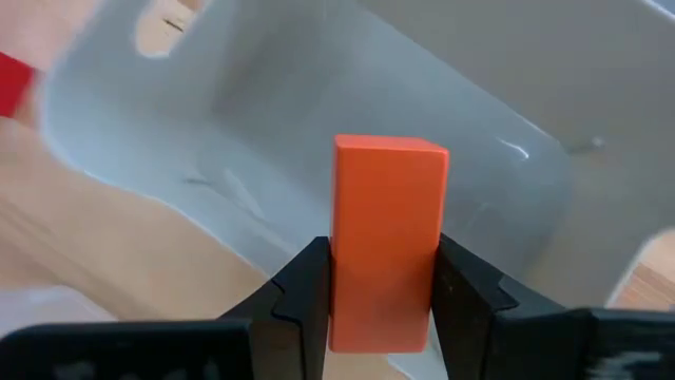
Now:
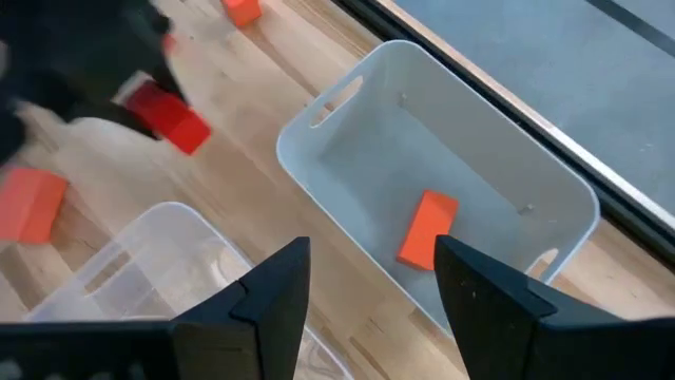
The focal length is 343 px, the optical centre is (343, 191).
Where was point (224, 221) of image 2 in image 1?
[51, 256]
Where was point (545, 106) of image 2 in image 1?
out of view
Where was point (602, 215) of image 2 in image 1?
out of view
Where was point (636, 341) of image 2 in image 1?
on the gripper
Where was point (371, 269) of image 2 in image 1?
hidden
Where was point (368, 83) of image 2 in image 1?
out of view
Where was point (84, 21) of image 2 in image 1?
moved
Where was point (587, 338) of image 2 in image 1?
on the gripper
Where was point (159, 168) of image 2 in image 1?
out of view
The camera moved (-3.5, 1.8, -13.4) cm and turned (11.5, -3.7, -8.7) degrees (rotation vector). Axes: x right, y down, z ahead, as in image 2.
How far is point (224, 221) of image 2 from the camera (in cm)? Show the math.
Match in image 1: (51, 256)
Lens distortion: small
With the camera's turn undone = (51, 256) rotated by (-11.5, 3.7, 8.7) degrees = (64, 281)
Disparity in x = 64 - 224 = -160 px
Pixels from centre = 64 - 343 = -279 px
Depth = (focal length × move right - pixels from centre × move ahead) / disparity = (343 × (-3.5) - (-279) × (-13.4)) / (-160) = (-1200.5 - 3738.6) / (-160) = -4939.1 / (-160) = 30.9 cm
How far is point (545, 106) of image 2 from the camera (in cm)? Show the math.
Match in image 1: out of view, so can't triangulate
Depth by eye ≈ 128.9 cm
